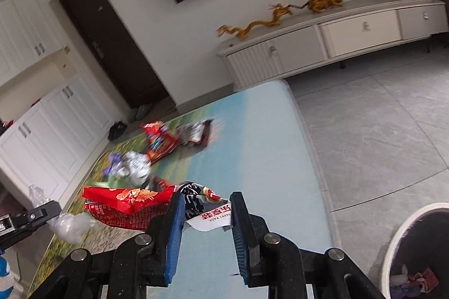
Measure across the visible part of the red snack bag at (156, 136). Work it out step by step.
Physical span ≈ 7.1 cm
Edge pixels: (148, 123), (167, 154)
Apparent span = sqrt((167 - 148)^2 + (154 - 123)^2) = 36 px
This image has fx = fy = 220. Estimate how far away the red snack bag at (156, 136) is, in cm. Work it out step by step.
Distance = focal length * physical span / apparent span = 220 * 7.1 / 36 = 43.4 cm
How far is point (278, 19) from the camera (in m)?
1.143
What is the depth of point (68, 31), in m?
2.007
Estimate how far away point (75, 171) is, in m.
1.949
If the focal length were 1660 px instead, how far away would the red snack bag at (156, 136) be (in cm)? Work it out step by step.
Distance = focal length * physical span / apparent span = 1660 * 7.1 / 36 = 327.4 cm
